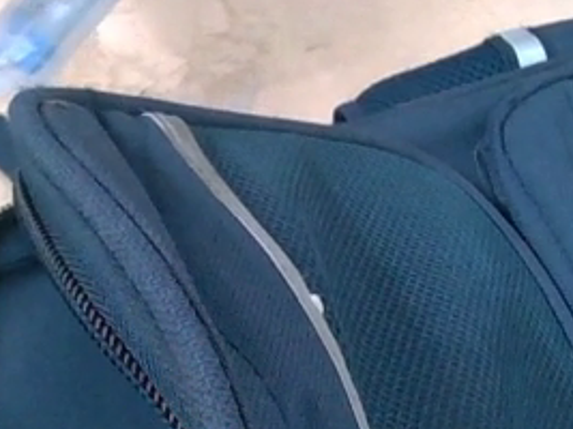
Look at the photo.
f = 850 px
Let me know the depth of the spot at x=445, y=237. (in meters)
Approximately 0.219 m.

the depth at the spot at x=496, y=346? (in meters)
Approximately 0.204 m.

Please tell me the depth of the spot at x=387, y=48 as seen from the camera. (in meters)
Approximately 0.410 m.

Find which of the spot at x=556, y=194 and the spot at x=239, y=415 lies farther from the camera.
The spot at x=556, y=194.

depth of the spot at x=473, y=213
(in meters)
Approximately 0.229 m.

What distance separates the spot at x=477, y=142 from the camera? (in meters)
Approximately 0.260 m.

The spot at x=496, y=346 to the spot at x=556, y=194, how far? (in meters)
Approximately 0.056 m.

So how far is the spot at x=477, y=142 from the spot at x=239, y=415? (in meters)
Approximately 0.191 m.

